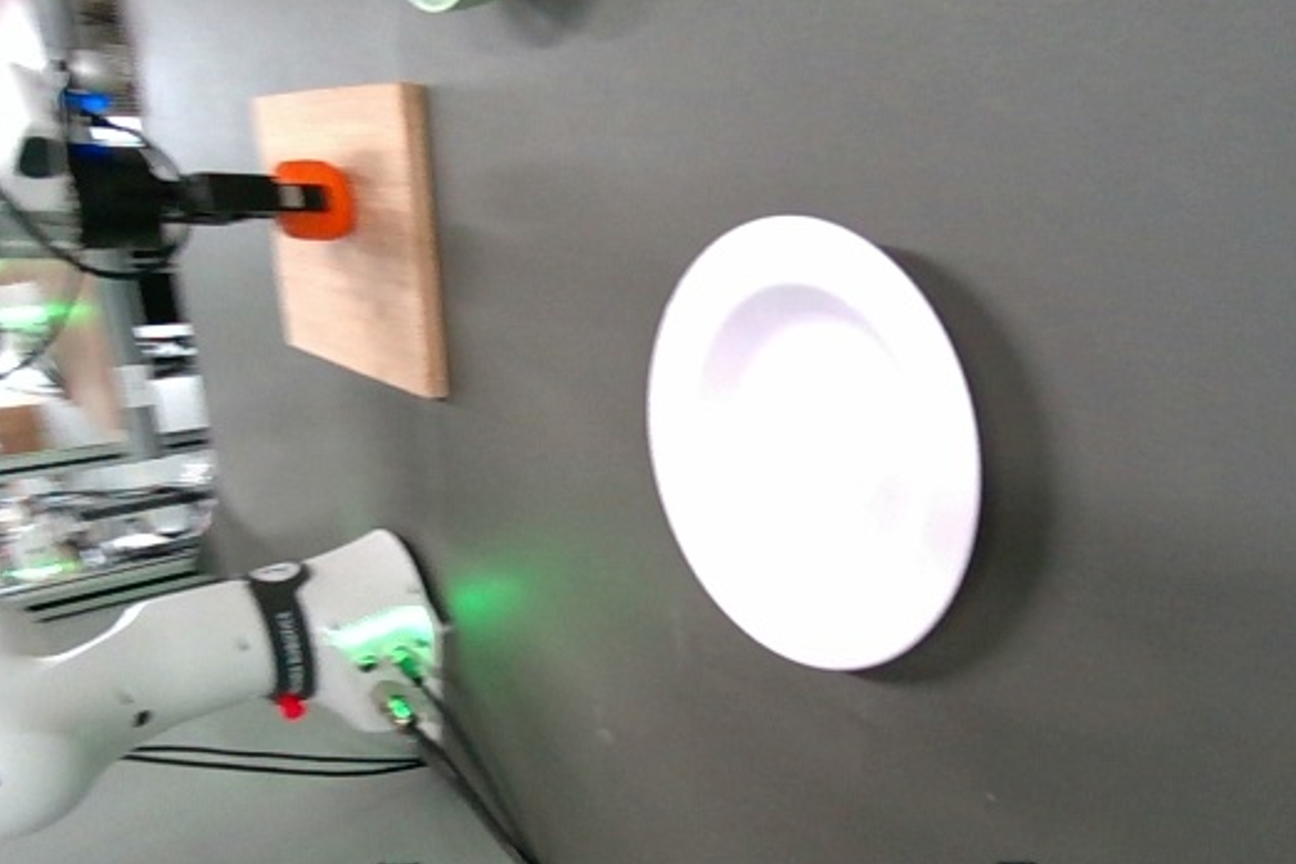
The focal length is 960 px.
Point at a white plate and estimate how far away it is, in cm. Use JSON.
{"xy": [808, 403], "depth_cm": 48.0}
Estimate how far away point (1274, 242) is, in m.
0.317
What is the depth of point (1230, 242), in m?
0.327
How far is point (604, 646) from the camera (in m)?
0.700
